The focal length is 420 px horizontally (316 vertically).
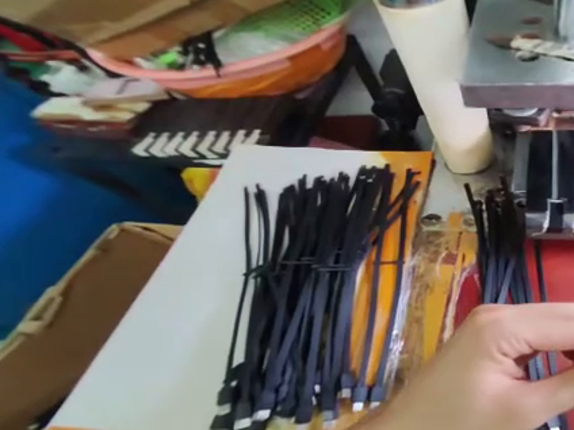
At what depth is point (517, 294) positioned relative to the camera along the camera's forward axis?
13.68 inches

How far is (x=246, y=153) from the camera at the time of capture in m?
0.60

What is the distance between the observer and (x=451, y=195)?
448 mm

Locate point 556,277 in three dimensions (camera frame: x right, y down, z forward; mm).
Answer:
(225, 81, 338)

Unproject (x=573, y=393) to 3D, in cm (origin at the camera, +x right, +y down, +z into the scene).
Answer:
(11.1, 10.4, 15.3)

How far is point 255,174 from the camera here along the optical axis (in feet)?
1.88

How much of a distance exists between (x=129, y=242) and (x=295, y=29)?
504 mm

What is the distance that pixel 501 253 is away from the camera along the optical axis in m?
0.38

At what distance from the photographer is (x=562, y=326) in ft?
0.53

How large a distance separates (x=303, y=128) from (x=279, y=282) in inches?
14.70

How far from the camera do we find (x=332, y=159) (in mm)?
533

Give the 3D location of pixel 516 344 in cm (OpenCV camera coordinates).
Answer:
(8.9, 7.6, 16.6)

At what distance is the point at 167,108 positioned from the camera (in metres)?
0.81

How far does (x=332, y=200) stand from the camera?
49.1 cm
